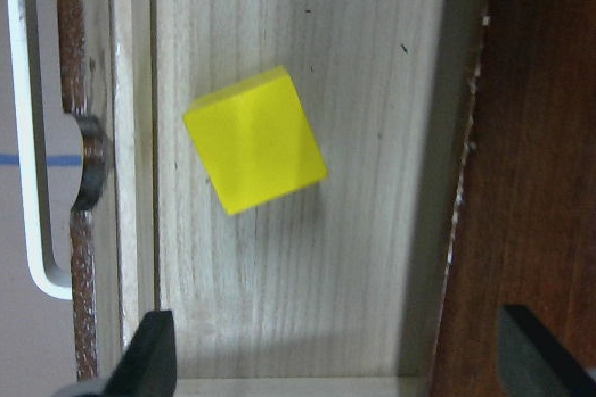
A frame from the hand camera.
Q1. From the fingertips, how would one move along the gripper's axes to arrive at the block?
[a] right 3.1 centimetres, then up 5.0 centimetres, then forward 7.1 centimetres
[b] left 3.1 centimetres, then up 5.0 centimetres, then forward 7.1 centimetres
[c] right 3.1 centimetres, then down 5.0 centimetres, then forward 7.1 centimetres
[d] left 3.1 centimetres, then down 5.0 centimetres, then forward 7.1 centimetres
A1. b

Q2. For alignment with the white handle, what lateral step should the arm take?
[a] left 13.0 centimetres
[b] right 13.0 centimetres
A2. a

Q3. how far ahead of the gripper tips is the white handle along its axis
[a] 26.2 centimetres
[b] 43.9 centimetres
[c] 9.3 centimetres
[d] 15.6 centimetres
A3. c

